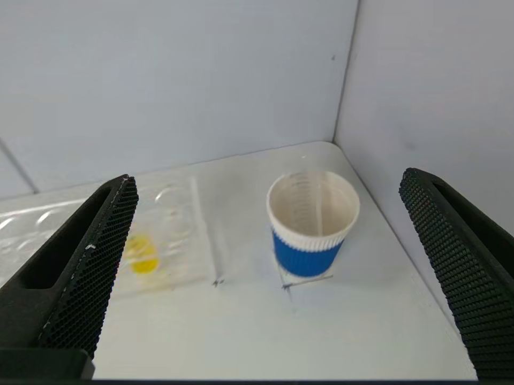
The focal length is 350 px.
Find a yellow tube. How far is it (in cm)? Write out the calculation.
Position in the image: (144, 257)
Edge pixels: (134, 235), (146, 274)
Apparent size = √((146 − 134)² + (274 − 235)²) = 41 px
Physical size ≈ 3.8 cm
Depth = focal length × physical size / apparent size = 350 × 3.8 / 41 = 32.4 cm
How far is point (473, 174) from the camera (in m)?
0.257
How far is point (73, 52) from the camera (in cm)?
32.8
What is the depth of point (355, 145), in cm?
43.2
